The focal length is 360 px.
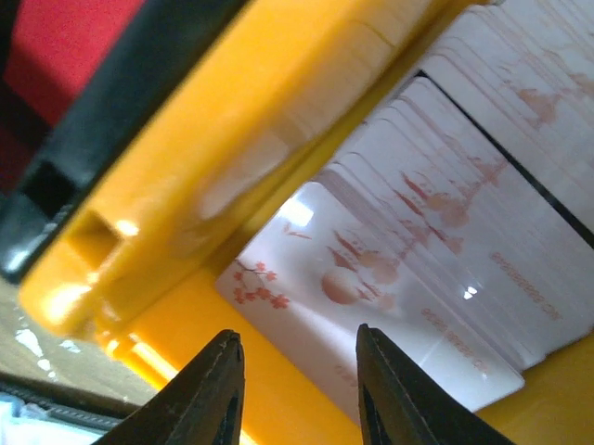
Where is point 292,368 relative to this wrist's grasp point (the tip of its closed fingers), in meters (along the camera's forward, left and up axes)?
(0.025, 0.002, -0.015)

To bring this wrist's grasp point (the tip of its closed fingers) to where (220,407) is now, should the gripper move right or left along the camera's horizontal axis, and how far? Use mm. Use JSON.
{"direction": "left", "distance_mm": 18}

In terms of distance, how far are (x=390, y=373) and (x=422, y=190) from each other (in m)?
0.05

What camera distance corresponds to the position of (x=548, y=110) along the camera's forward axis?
9.5 cm

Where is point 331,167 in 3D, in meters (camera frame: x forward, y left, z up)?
(0.105, -0.010, 0.016)

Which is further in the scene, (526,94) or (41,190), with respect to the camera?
(526,94)

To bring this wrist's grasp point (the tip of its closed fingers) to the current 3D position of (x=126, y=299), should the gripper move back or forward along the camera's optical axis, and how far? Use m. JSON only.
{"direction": "back", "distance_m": 0.018}

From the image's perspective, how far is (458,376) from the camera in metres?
0.11

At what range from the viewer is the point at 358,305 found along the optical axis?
4.35 inches

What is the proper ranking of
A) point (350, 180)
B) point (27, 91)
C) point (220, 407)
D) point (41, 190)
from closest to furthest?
point (41, 190), point (220, 407), point (350, 180), point (27, 91)

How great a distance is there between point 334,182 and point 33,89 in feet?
0.38

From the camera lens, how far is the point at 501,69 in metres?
0.10

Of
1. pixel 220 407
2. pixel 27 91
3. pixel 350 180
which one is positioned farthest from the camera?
pixel 27 91

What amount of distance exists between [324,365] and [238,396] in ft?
0.12

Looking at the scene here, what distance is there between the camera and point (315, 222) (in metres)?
0.11

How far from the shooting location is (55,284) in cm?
5.9

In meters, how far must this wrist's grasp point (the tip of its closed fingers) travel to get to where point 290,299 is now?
0.02

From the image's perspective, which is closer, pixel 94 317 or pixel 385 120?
pixel 94 317

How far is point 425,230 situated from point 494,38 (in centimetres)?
5.4

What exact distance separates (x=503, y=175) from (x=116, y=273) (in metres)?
0.10

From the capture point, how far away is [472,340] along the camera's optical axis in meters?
0.11

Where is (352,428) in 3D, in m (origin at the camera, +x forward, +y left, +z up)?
(0.120, -0.018, -0.068)

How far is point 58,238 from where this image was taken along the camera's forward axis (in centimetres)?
5.8

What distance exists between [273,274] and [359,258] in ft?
0.09

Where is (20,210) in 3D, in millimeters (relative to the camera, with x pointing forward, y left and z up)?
(55, 43, 2)

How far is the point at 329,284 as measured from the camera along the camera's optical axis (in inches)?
4.36

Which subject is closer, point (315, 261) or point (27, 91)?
point (315, 261)
